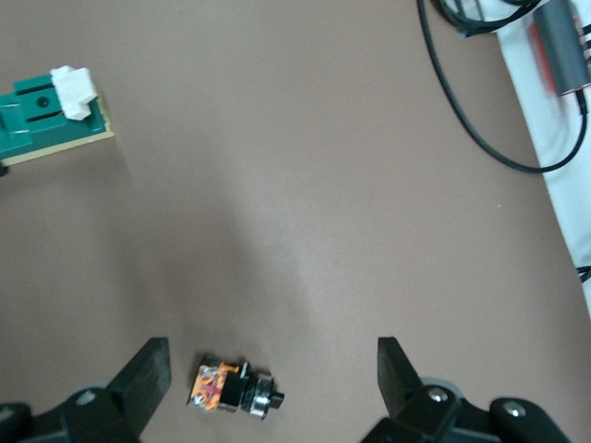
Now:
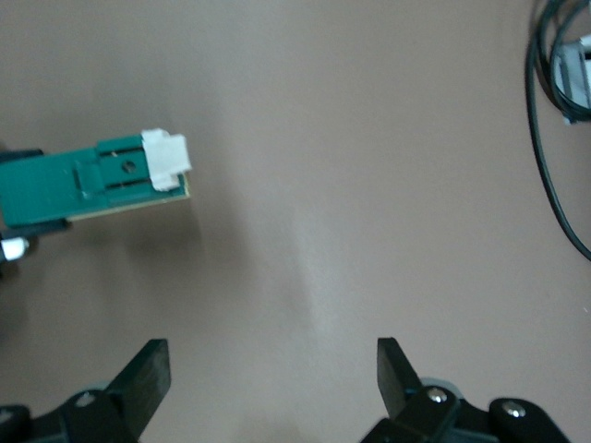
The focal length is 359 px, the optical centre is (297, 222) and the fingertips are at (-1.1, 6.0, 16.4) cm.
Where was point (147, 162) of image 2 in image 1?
[57, 95]
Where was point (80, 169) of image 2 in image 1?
[4, 112]
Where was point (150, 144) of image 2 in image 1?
[59, 79]
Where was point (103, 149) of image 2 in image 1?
[20, 88]
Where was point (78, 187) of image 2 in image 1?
[4, 127]
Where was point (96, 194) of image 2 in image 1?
[20, 131]
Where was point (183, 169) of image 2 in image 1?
[89, 96]
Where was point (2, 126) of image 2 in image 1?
out of view
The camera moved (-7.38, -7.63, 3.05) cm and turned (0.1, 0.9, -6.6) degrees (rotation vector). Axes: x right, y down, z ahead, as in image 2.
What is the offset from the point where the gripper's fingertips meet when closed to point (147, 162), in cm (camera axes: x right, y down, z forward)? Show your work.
In image 1: (57, 95)
Lens distortion: small
Without the rotation = (57, 95) rotated by (-0.1, -0.9, 6.6) degrees = (65, 67)
Disparity in y = 67 - 162 = -95 px
Pixels from centre = 67 - 222 = -155 px
Depth = (focal length * move down - pixels from centre * move ahead) / disparity = (359 * (-7.63) - (-155) * 3.05) / (-95) = (-2739.17 - (-472.75)) / (-95) = -2266.42 / (-95) = 23.9 cm
Right of the camera = (x - centre x) * depth / focal length = (147 - 297) * 23.9 / 359 = -10.0 cm
Down from the camera = (y - centre y) * depth / focal length = (162 - 222) * 23.9 / 359 = -4.0 cm
Offset = (right, down, depth) - fingertips = (-10.0, -4.0, 23.9) - (-1.1, 6.0, 16.4) = (-8.9, -10.0, 7.5) cm
Between the fingers? no
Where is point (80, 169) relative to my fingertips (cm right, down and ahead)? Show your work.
In image 1: (4, 112)
Lens distortion: small
Without the rotation = (4, 112) rotated by (-0.1, -0.9, 6.6) degrees = (9, 78)
Disparity in y = 78 - 169 = -91 px
Pixels from centre = 78 - 222 = -144 px
Depth = (focal length * move down - pixels from centre * move ahead) / disparity = (359 * (-7.63) - (-144) * 3.05) / (-91) = (-2739.17 - (-439.2)) / (-91) = -2299.97 / (-91) = 25.3 cm
Right of the camera ≈ -15.5 cm
Down from the camera ≈ -3.8 cm
Offset = (right, down, depth) - fingertips = (-15.5, -3.8, 25.3) - (-1.1, 6.0, 16.4) = (-14.4, -9.8, 8.9) cm
Between the fingers? no
